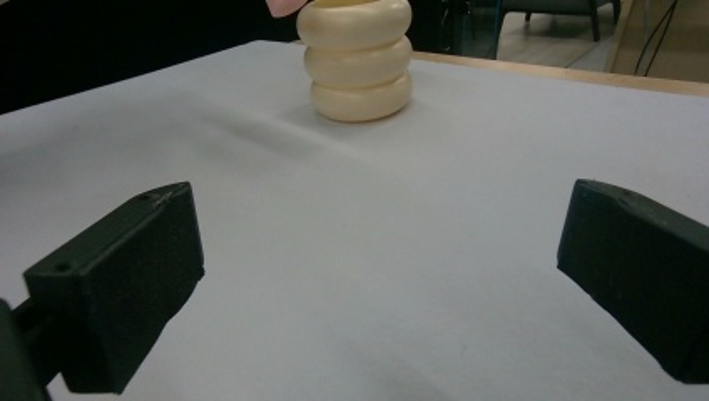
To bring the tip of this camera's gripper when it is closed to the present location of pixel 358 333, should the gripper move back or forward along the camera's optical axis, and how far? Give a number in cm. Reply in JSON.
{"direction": "forward", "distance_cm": 4.9}

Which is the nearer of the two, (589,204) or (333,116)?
(589,204)

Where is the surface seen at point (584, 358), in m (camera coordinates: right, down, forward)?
(0.089, 0.061, 0.140)

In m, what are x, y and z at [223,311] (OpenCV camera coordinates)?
(-0.065, 0.055, 0.180)

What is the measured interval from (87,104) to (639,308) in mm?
600

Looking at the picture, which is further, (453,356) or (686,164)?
(686,164)

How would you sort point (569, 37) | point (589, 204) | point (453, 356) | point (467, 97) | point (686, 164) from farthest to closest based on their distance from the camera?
point (569, 37)
point (467, 97)
point (686, 164)
point (453, 356)
point (589, 204)

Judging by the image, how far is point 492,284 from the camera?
174 mm

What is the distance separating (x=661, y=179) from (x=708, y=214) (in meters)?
0.035

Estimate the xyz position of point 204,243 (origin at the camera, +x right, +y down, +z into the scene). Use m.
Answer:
(-0.092, 0.027, 0.225)

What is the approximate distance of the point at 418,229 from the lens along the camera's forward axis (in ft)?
0.695

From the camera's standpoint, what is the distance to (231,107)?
0.414 m

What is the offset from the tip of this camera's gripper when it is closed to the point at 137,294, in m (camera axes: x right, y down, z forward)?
(-0.049, 0.011, -0.046)

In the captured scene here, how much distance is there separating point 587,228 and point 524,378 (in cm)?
8.2

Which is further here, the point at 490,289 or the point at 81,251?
the point at 490,289

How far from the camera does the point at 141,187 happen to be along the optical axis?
28.8cm

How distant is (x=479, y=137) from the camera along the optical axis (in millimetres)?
294

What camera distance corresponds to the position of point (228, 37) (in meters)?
0.843

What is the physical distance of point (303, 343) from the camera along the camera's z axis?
0.160 m

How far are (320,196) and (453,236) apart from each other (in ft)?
0.311

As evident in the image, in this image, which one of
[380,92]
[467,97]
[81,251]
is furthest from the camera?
[467,97]

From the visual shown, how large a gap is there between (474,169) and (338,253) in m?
0.119

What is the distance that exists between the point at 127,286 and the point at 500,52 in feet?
10.273

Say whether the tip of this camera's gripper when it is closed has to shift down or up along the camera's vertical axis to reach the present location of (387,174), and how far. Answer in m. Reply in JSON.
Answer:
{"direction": "up", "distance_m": 0.025}

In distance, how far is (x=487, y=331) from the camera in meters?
0.154

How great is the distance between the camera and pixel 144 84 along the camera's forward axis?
21.10 inches

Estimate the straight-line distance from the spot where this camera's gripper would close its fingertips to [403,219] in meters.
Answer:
0.111
